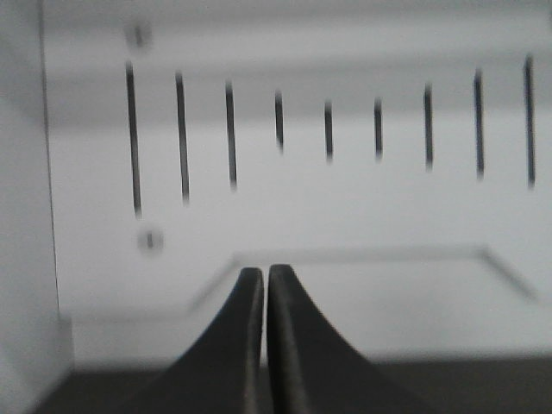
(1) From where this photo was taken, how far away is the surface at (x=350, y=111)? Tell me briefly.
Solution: I'd estimate 0.857 m.
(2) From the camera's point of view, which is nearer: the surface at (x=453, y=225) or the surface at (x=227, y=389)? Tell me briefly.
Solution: The closer one is the surface at (x=227, y=389).
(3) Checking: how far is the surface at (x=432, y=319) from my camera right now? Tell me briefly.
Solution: The camera is 0.840 m from the surface at (x=432, y=319).
